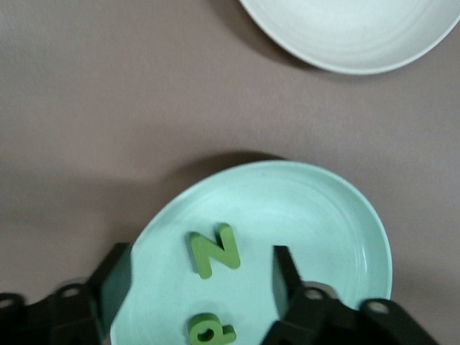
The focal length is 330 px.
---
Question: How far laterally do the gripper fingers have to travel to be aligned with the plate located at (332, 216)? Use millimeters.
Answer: right by 90

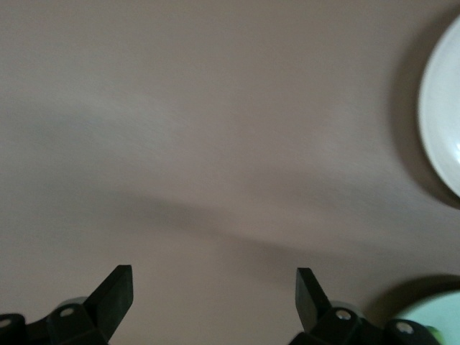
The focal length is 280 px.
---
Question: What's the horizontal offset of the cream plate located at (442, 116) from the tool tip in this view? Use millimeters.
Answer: right by 198

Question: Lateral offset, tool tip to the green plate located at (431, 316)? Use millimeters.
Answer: right by 195

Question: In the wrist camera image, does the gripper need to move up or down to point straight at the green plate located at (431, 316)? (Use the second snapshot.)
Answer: down

